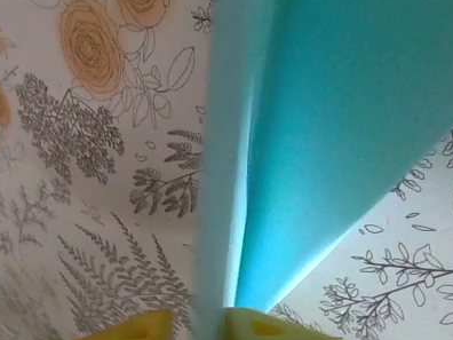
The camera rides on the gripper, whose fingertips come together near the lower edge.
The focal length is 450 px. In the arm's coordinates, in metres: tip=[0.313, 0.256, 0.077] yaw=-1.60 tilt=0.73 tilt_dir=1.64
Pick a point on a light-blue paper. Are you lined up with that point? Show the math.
Light-blue paper: pixel (376, 6)
Spot straight below the gripper: (325, 213)
Offset right in the image ≈ 0.004 m
Offset up in the image ≈ 0.058 m
Image right, in the arm's axes = (cos(yaw), sin(yaw)) = (cos(-1.60), sin(-1.60)) = (-0.029, -1.000)
Image up, in the arm's axes = (-sin(yaw), cos(yaw)) = (1.000, -0.029)
Move = offset right × image right + offset up × image up = 0.004 × (-0.029, -1.000) + 0.058 × (1.000, -0.029) = (0.058, -0.006) m
Goal = tip + move = (0.313, 0.256) + (0.058, -0.006) = (0.371, 0.250) m
Distance to move = √(0.058² + (-0.006)²) = 0.058 m
Lined up (within 0.02 m)? 0.058 ≥ 0.02, so no
